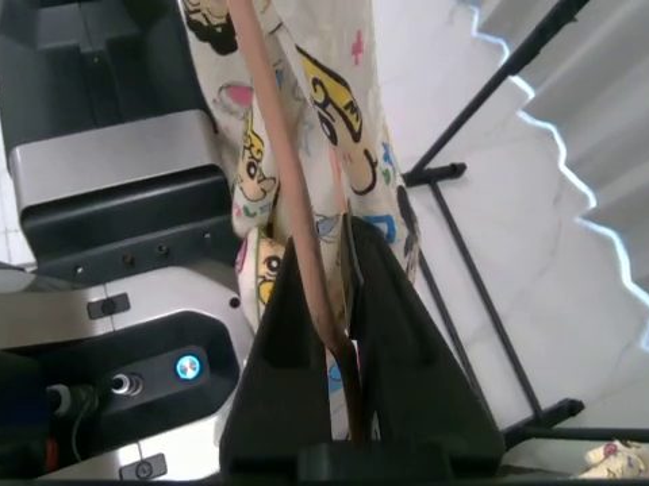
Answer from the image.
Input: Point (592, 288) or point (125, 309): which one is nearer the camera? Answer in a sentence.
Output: Point (125, 309) is nearer.
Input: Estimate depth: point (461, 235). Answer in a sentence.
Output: It's roughly 127.5 cm from the lens.
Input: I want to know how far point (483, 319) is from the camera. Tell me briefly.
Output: Approximately 119.0 cm.
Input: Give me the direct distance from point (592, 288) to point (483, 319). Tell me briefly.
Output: Best guess: 40.0 cm.
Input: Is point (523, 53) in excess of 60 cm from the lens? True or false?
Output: true
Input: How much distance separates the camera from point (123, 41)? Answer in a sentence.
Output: It's roughly 34.0 cm from the lens.
